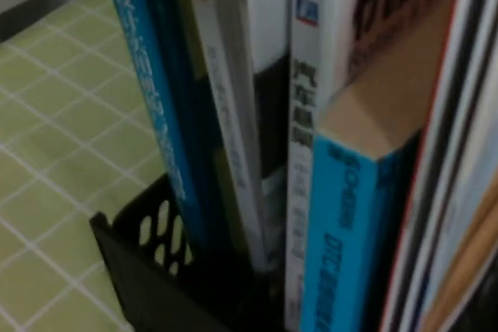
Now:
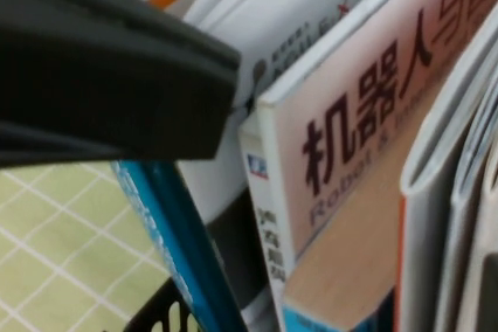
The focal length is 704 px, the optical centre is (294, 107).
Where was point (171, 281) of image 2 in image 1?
[165, 176]
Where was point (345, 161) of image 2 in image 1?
[384, 17]
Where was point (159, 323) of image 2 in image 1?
[148, 217]
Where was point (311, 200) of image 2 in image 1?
[352, 43]
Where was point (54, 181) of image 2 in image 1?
[39, 95]
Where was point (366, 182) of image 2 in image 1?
[393, 47]
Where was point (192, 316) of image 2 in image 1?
[179, 218]
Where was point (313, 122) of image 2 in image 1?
out of view
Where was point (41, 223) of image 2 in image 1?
[24, 132]
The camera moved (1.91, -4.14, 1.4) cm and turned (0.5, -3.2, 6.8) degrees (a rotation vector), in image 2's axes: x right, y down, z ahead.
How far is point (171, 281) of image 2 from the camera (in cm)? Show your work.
In image 1: (165, 176)
Lens distortion: small
Without the rotation = (165, 176) rotated by (-0.5, 3.2, -6.8) degrees = (214, 194)
Shift in y = 194 - 281 = -87 px
Pixels from centre = 194 - 107 = 87 px
Depth = (focal length * move down - pixels from centre * move ahead) / shift = (704 * (-4.14) - 87 * 1.4) / (-87) = (-2914.56 - 121.8) / (-87) = -3036.36 / (-87) = 34.9 cm
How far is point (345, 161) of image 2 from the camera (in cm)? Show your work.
In image 1: (384, 17)
Lens distortion: small
Without the rotation = (384, 17) rotated by (-0.5, 3.2, -6.8) degrees = (413, 10)
Shift in y = 10 - 161 = -151 px
Pixels from centre = 10 - 107 = -97 px
Depth = (focal length * move down - pixels from centre * move ahead) / shift = (704 * (-4.14) - (-97) * 1.4) / (-151) = (-2914.56 - (-135.8)) / (-151) = -2778.76 / (-151) = 18.4 cm
